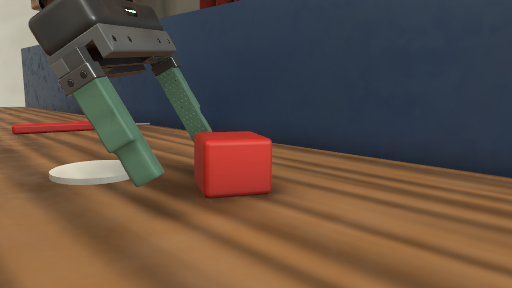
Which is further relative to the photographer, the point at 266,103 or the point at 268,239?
the point at 266,103

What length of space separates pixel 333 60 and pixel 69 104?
40.73 inches

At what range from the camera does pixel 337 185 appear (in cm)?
34.7

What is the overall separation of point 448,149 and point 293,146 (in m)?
0.231

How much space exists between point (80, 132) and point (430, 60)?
0.639 meters

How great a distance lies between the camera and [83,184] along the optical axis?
1.092 feet

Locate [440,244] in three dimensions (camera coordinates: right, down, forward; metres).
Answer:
(0.112, 0.061, 0.216)

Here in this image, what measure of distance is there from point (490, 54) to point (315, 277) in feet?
1.178

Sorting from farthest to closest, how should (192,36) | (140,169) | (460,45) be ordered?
(192,36) > (460,45) > (140,169)

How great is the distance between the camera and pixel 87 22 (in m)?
0.227

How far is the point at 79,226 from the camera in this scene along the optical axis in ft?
0.766

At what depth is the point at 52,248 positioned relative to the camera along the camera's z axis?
201 mm

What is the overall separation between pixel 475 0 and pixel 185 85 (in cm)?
33.6

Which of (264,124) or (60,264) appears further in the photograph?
(264,124)

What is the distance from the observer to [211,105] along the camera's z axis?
0.723 metres

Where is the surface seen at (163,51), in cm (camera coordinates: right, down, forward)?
(-8.0, -8.0, 30.6)

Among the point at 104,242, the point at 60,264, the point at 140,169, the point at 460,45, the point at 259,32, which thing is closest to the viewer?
the point at 60,264

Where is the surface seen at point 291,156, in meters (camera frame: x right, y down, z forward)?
(0.050, 0.017, 0.497)

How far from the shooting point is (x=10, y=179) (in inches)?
13.68

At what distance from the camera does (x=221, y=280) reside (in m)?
0.171

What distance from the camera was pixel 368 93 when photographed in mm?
495

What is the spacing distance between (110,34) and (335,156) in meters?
0.351

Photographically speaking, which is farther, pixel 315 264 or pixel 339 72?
pixel 339 72
